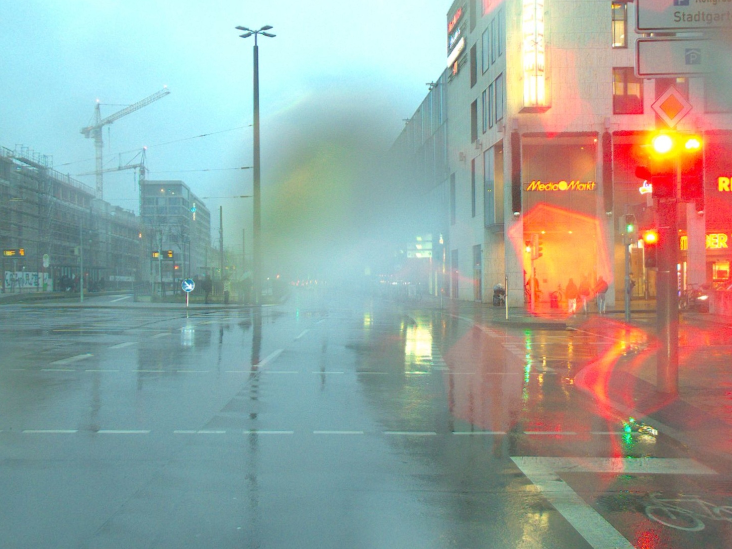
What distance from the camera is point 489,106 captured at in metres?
49.7

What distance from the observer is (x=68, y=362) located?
13.7 meters

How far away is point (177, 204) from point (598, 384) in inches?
1187

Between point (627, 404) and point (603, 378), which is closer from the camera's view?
point (627, 404)

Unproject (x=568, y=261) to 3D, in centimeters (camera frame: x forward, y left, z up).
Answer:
(5154, -1284, 77)

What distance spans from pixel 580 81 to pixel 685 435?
4.92 metres

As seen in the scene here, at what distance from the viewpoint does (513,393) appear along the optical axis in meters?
45.2

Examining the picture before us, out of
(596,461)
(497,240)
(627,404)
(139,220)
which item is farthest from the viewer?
(497,240)

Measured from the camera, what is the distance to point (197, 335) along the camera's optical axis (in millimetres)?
39169

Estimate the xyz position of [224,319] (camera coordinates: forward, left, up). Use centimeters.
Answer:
(3914, 683, -208)

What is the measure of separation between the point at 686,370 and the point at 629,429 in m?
5.18

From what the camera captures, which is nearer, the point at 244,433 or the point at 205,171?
the point at 244,433

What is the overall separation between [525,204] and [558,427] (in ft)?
136

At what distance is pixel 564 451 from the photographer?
7.28 meters

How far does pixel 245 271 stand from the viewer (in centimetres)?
3929

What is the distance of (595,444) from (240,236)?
33.1 metres

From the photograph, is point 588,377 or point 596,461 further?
point 588,377

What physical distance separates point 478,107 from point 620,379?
1674 inches

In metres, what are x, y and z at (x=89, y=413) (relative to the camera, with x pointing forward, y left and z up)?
(8.82, 3.02, -1.44)

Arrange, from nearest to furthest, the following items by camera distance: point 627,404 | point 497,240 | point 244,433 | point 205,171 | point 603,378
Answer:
point 244,433
point 627,404
point 603,378
point 205,171
point 497,240

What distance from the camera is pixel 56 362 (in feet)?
44.6

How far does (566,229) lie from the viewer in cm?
4917

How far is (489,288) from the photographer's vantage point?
51.1 meters
